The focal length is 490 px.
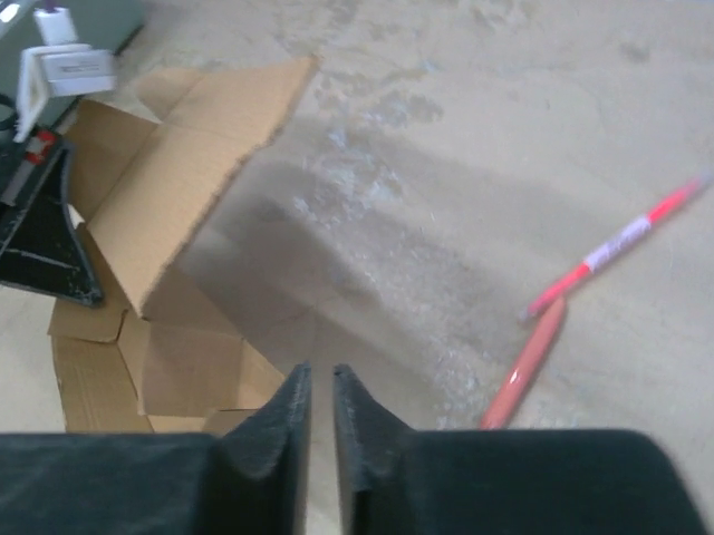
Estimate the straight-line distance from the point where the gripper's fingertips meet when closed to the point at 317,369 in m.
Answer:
0.181

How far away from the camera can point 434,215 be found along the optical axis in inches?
14.09

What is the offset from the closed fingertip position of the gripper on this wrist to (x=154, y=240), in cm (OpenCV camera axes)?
(-8.4, -4.1, 7.4)

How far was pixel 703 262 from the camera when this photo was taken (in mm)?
298

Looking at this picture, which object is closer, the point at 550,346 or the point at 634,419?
the point at 634,419

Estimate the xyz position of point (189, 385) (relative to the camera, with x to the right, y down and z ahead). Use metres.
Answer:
(-0.076, 0.053, 0.213)

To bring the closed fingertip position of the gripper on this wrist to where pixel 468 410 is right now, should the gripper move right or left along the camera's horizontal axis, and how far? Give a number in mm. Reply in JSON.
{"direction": "right", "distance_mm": 76}

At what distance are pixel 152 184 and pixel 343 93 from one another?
0.235 metres

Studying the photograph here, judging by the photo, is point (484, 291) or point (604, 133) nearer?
point (484, 291)

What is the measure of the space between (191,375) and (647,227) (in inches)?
11.11

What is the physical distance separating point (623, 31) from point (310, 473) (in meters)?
0.409

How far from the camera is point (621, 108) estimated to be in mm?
363

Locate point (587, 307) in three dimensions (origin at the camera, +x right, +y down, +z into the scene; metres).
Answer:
(0.140, 0.024, 0.301)

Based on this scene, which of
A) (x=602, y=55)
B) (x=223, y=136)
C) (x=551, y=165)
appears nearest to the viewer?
(x=223, y=136)

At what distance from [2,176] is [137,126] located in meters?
0.089

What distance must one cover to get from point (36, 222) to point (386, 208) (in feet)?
0.786

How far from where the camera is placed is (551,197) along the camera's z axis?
34.2cm

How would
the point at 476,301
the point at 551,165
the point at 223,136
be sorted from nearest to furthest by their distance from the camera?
1. the point at 223,136
2. the point at 476,301
3. the point at 551,165

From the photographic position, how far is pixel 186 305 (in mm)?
233

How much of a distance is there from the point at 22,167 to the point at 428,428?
285 mm

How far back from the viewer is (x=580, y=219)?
1.080 feet

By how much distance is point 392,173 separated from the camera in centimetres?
38.7

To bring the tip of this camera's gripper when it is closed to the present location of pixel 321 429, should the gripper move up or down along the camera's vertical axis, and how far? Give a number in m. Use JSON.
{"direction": "down", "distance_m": 0.074}

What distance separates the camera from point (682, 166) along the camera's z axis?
1.082 ft

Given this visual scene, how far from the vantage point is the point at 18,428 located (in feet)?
1.179

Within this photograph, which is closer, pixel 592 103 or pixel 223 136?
pixel 223 136

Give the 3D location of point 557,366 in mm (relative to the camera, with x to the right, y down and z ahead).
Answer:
(117, 58, 289)
